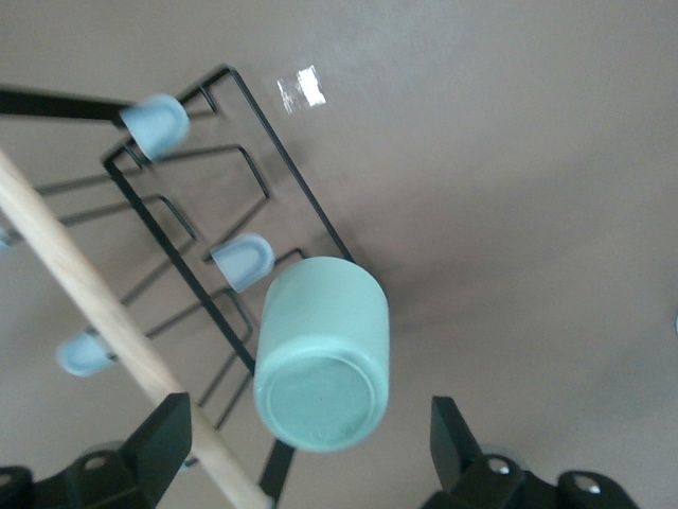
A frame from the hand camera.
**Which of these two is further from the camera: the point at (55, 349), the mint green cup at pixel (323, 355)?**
point at (55, 349)

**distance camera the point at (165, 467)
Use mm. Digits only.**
128

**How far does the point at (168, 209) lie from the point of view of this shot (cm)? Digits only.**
33.9

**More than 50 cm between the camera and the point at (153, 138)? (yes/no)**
no

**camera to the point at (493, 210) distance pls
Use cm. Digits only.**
30.7

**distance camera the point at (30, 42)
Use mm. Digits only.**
313

